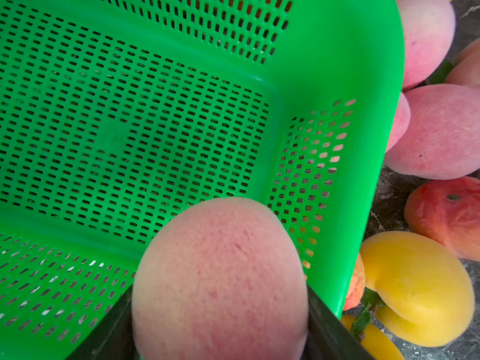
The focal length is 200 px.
Aligning the claw with the green basket near column 118, row 137 in the gripper's frame takes 3.7 in to the left and 1.4 in up.
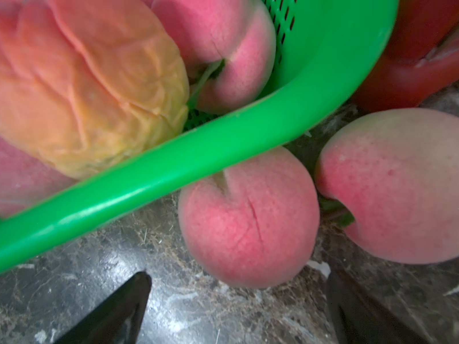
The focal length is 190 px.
Aligning the claw with the green basket near column 173, row 167 in the gripper's frame takes 0.8 in to the left and 2.5 in up.
